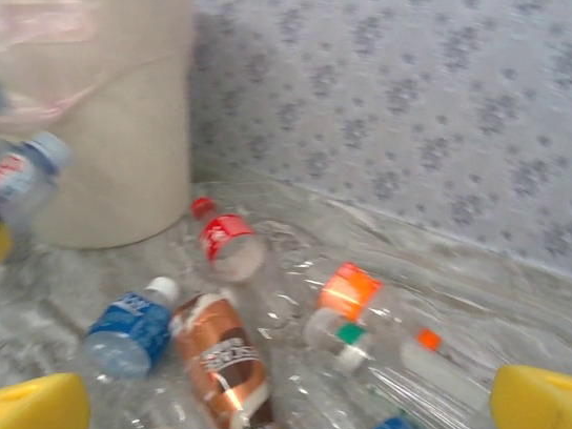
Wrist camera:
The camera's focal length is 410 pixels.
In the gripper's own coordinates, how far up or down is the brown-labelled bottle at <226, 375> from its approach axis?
6.1 in down
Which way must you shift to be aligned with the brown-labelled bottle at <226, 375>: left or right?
Left
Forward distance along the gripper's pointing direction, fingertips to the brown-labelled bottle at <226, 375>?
~6.4 in
